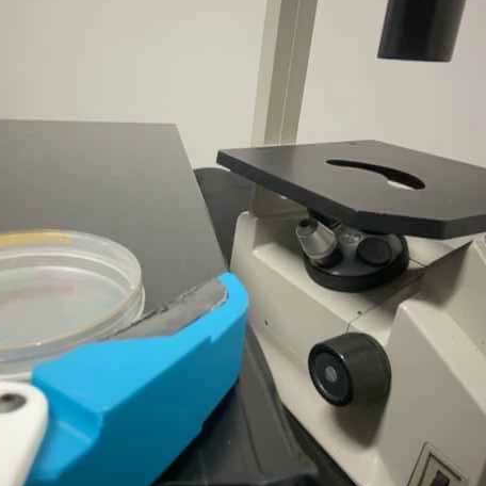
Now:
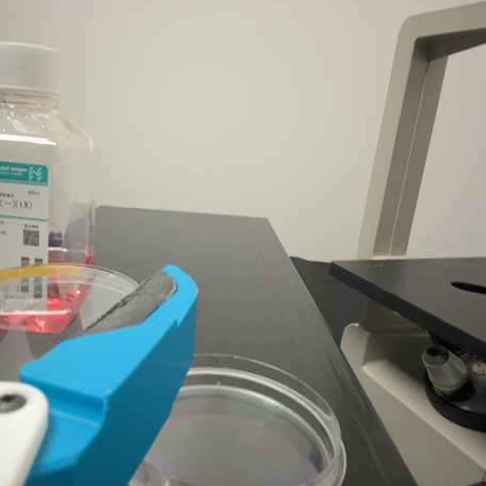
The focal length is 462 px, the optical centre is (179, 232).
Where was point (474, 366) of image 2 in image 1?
[346, 235]
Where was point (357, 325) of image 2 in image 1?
[248, 213]
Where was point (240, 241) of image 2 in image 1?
[140, 143]
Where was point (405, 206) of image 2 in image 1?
[293, 92]
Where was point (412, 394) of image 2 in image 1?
[294, 269]
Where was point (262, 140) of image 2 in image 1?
[176, 45]
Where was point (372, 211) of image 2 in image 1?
[261, 99]
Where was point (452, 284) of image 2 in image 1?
[328, 161]
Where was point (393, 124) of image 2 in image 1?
[277, 2]
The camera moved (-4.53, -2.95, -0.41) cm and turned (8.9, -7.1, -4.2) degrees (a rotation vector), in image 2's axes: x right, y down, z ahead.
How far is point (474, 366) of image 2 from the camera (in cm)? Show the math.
Match in image 1: (346, 235)
Lens distortion: too large to triangulate
Depth ≈ 34.3 cm
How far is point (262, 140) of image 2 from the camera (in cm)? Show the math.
Match in image 1: (176, 45)
Lens distortion: small
With the camera's turn undone = (176, 45) rotated by (-8.9, 7.1, 4.2) degrees = (243, 125)
Parallax in x = 243 − 262 = -19 px
Pixels from centre = 243 − 179 = 64 px
Depth = (focal length × move right − pixels from centre × move ahead) ÷ parallax = (462 × (-4.53) − 64 × (-0.41)) ÷ (-19) = (-2092.86 − (-26.24)) ÷ (-19) = -2066.62 ÷ (-19) = 108.8 cm
